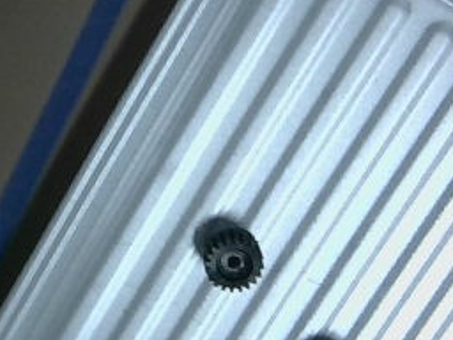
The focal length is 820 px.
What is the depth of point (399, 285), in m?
0.313
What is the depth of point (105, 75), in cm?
29.6
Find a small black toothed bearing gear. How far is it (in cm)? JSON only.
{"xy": [230, 252], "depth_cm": 30.0}
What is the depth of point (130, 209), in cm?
30.4
